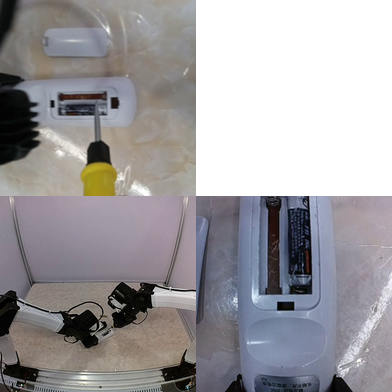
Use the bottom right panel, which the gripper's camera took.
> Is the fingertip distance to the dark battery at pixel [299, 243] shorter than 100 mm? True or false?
true
